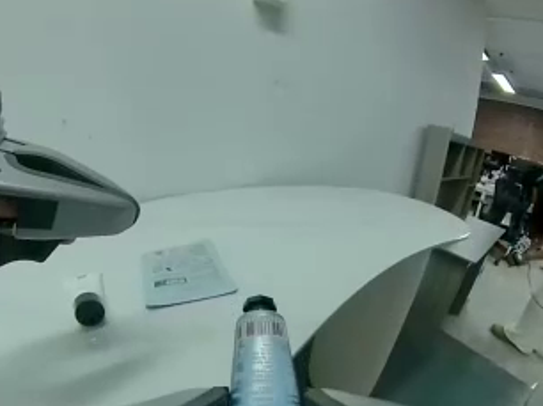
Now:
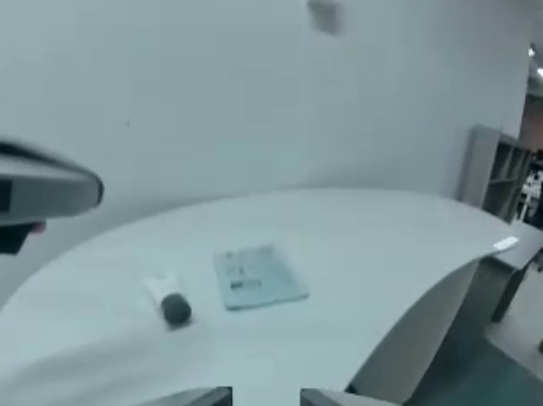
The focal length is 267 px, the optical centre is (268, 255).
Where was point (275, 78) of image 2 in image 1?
[218, 74]
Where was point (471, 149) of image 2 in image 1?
[423, 149]
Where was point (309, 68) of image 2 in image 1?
[254, 64]
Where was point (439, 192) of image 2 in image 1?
[391, 189]
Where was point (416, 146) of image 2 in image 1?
[366, 144]
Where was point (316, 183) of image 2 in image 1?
[264, 181]
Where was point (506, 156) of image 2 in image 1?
[458, 155]
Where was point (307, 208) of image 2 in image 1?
[250, 205]
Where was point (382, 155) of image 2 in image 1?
[331, 152]
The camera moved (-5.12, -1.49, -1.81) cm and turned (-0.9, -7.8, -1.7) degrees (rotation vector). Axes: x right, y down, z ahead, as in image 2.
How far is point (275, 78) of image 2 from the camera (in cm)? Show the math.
Match in image 1: (218, 74)
Lens distortion: too large to triangulate
Depth by eye: about 65.0 cm
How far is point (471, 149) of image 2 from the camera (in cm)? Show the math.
Match in image 1: (423, 149)
Lens distortion: too large to triangulate
Depth by eye: about 118.6 cm
